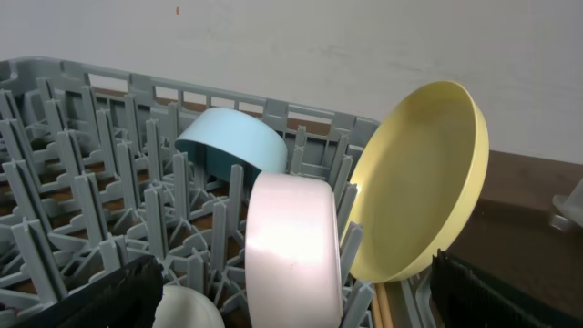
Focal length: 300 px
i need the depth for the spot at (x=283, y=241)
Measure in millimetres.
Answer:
164 millimetres
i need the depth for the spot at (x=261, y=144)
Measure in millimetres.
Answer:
275 millimetres
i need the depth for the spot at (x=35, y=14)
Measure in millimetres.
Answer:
526 millimetres
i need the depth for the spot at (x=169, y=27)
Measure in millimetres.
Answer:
535 millimetres
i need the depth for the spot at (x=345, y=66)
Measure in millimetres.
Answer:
567 millimetres
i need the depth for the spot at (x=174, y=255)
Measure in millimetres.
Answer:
267 millimetres
